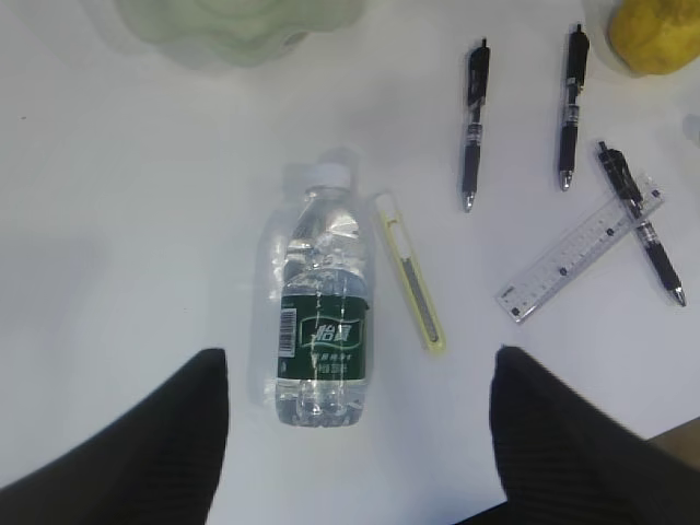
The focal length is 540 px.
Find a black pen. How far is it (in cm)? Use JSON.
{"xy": [580, 44], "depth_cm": 45.5}
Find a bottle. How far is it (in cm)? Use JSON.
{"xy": [322, 361], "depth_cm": 34.2}
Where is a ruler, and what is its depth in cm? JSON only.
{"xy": [526, 292], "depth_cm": 42.4}
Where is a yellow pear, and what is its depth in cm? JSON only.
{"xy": [654, 33], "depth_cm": 41.8}
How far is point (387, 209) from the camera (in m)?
0.41
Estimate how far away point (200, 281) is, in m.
0.40
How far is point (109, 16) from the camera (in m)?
0.42
